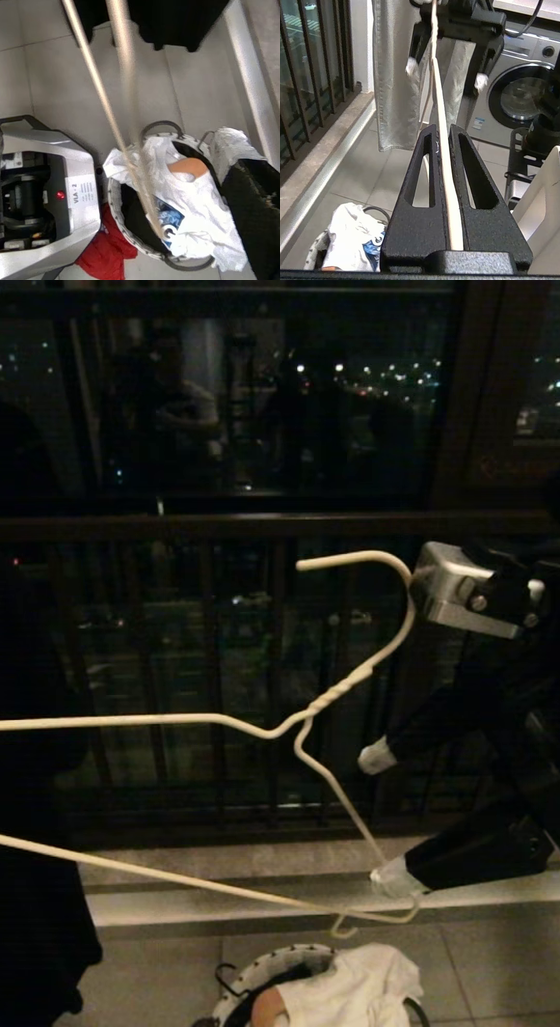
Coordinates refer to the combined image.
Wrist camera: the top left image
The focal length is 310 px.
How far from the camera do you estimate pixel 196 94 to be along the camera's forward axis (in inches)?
51.86

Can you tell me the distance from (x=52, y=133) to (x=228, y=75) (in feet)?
2.476

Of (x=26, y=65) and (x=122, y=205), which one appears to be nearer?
(x=122, y=205)

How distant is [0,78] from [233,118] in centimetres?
99.7

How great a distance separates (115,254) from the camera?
113.0cm

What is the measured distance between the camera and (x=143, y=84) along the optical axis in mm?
1319

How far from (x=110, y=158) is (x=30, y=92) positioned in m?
0.596

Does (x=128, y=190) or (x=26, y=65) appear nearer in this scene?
(x=128, y=190)

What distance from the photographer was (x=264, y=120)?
1.182m

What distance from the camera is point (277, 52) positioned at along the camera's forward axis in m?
1.079

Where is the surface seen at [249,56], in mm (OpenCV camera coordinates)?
(385, -303, 1207)

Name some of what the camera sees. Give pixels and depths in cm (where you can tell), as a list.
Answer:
- laundry basket (132, 239): 88.2 cm
- white T-shirt (195, 202): 89.7 cm
- wire (100, 94)
- red garment (106, 254): 112.7 cm

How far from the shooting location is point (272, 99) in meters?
1.073

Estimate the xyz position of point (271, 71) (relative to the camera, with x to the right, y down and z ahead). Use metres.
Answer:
(0.409, -0.215, 1.069)

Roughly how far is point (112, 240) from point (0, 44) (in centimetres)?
99.4

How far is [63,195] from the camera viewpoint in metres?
0.975

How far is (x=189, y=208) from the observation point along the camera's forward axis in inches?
35.12

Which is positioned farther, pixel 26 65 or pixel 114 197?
pixel 26 65
